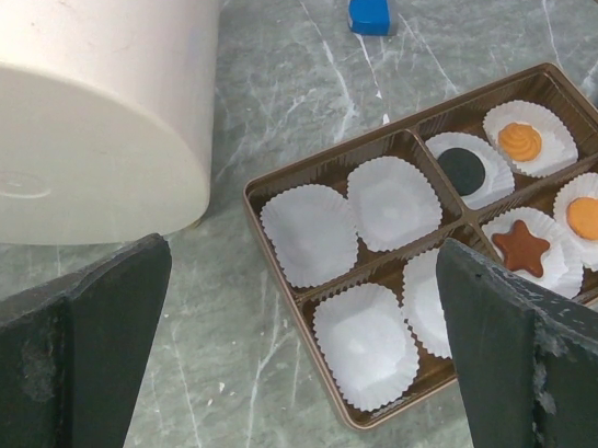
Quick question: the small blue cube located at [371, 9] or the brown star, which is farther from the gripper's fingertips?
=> small blue cube
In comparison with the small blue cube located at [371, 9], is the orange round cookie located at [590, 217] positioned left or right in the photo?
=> right
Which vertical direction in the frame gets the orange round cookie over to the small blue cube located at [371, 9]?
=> up
